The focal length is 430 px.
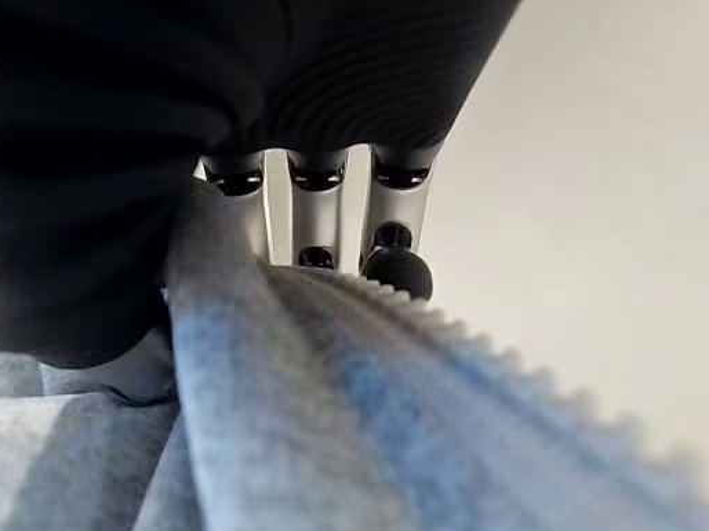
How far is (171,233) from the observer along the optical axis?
0.10 metres

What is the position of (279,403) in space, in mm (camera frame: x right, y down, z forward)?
(-15, 27, 83)

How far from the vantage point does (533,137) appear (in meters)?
0.55

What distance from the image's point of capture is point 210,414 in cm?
7.9

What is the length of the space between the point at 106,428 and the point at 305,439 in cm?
5.4

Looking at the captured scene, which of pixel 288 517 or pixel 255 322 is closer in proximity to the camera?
pixel 288 517

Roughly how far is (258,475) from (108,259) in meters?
0.05

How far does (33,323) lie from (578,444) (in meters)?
0.11

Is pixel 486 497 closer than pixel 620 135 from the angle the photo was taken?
Yes

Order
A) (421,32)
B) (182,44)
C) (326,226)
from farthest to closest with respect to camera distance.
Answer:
(326,226), (421,32), (182,44)

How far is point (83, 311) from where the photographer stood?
83 millimetres

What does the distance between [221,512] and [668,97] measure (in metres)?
0.60

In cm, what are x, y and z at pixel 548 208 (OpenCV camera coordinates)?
(22.2, -6.4, 54.8)

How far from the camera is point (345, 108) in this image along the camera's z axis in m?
0.10

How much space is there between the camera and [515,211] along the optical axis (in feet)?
1.83

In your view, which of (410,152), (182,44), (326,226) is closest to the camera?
(182,44)

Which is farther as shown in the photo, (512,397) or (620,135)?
(620,135)

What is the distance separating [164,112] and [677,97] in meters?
0.59

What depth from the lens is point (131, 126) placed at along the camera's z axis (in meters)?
0.07

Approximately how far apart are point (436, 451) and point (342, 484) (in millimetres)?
21

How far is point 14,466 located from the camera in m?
0.08

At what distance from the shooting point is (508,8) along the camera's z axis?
8.4 centimetres

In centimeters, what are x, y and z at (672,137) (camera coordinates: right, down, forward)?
(32.9, -13.2, 51.3)
